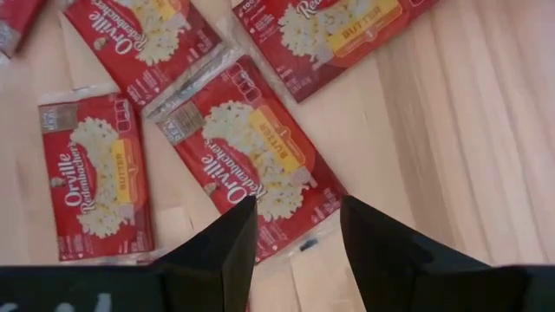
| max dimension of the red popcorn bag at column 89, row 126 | 0.154 m |
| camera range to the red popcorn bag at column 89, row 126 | 0.272 m |
